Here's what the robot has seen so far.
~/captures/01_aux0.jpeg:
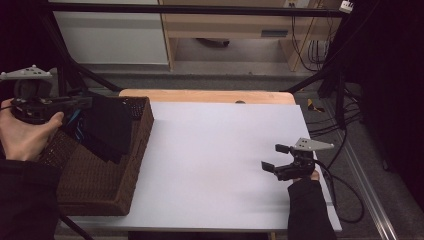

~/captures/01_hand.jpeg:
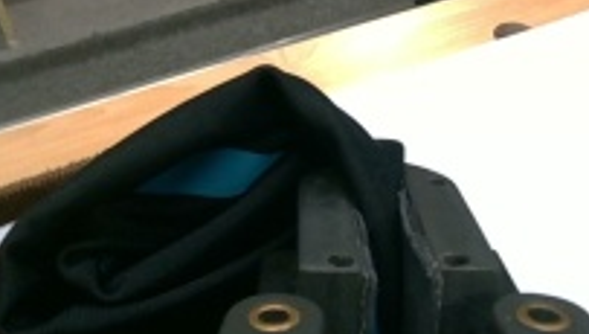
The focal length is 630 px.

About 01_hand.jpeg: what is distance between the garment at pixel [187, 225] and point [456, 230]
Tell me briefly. I get 6.1 cm.
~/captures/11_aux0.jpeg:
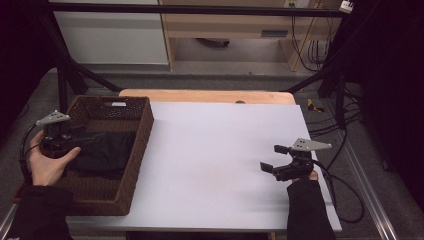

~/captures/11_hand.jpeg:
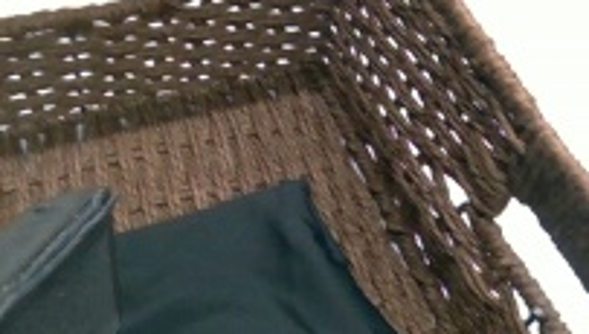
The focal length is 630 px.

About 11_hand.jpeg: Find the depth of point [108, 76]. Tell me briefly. Roughly 30.4 cm from the viewpoint.
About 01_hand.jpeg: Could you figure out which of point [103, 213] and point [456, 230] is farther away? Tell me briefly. I'd go with point [103, 213].
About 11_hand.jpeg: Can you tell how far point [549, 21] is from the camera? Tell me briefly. 42.2 cm, roughly.
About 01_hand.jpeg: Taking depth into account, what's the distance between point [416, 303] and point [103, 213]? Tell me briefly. Best guess: 6.9 cm.
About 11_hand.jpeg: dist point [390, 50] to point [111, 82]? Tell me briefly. About 13.4 cm apart.
